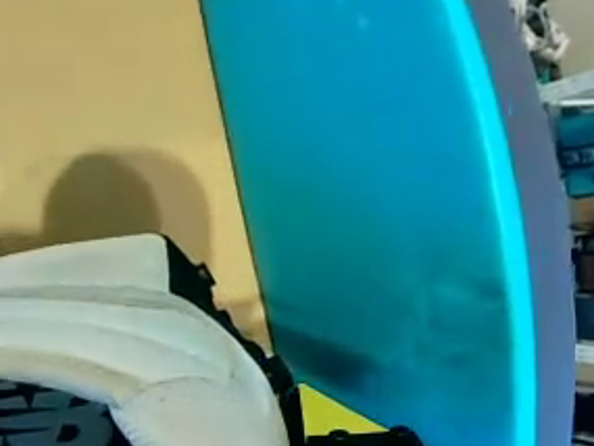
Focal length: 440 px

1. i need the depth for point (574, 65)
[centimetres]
172.2
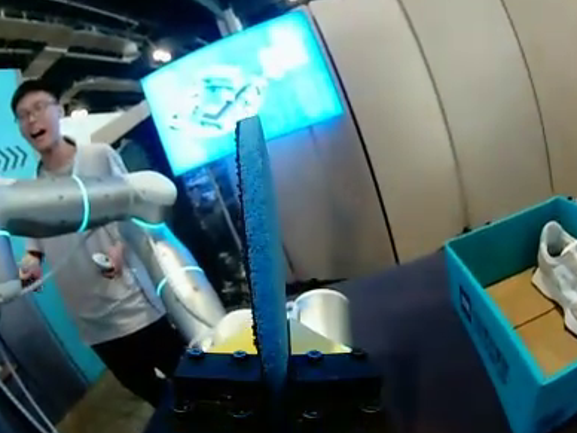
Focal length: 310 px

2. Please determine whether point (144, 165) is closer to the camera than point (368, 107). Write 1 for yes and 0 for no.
0
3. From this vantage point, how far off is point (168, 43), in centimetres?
509.0
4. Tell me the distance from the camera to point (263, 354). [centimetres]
8.4
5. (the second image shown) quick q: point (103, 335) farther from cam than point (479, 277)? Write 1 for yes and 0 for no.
1
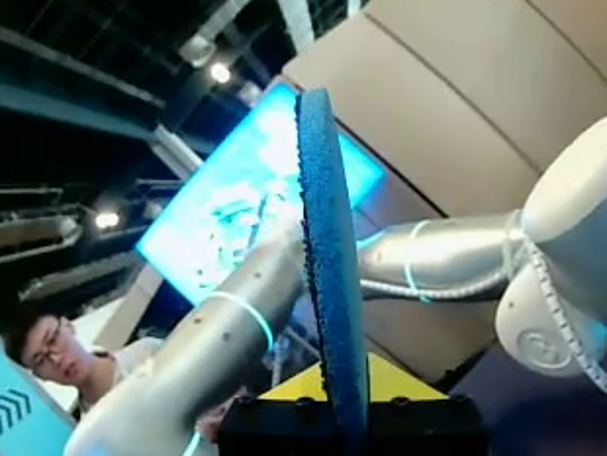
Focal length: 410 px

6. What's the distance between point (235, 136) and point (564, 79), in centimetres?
192.1
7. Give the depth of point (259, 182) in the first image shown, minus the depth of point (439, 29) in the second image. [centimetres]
-143.8
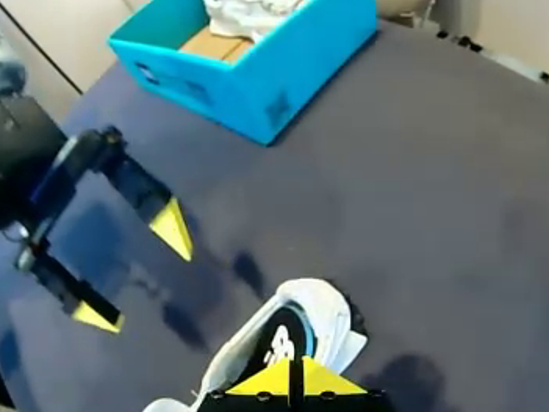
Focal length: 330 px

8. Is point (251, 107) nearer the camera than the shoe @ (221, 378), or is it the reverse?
shoe @ (221, 378)
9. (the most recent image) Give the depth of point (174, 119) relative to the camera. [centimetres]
53.3
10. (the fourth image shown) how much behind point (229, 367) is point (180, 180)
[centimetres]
21.3
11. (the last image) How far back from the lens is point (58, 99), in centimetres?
155.4
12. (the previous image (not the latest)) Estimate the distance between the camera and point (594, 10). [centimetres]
180.6
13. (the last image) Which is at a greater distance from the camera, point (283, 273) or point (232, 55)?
point (232, 55)
